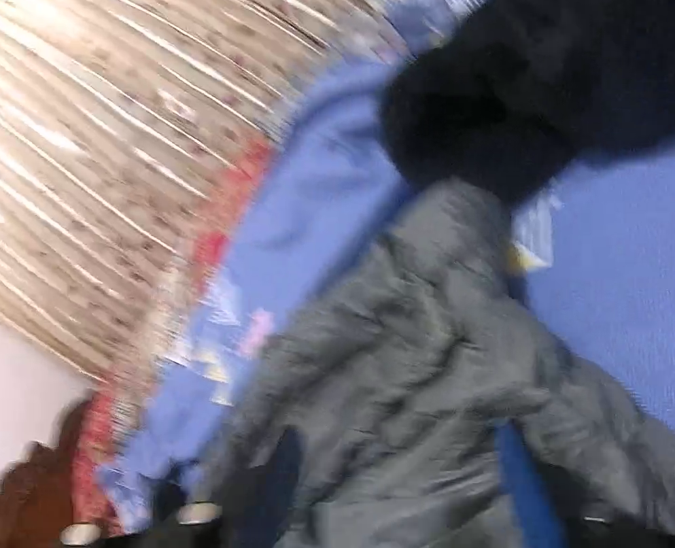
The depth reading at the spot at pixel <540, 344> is 0.171 m.
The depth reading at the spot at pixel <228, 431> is 0.385 m.
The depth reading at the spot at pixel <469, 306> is 0.224 m.
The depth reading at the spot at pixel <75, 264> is 1.335 m.
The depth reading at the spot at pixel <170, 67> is 1.105 m.
